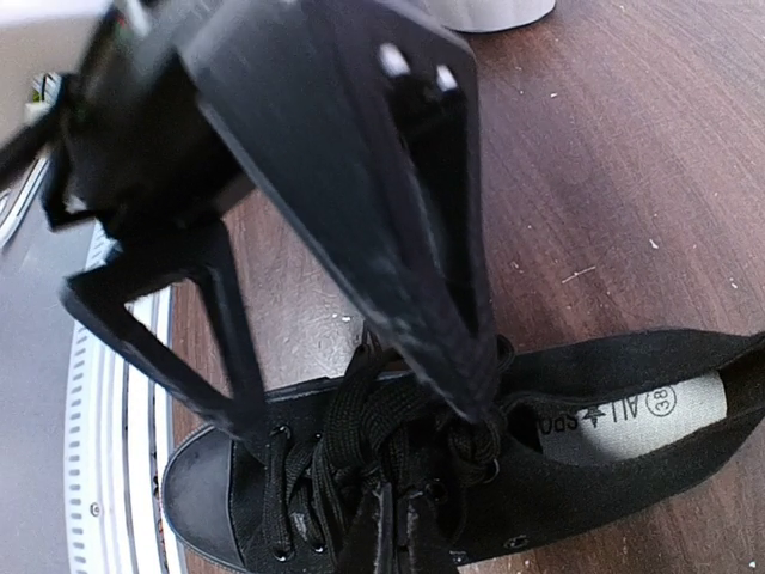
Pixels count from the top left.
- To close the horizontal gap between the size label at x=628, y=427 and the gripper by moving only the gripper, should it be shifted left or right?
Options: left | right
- right
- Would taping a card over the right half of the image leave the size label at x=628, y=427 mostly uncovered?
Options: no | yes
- no
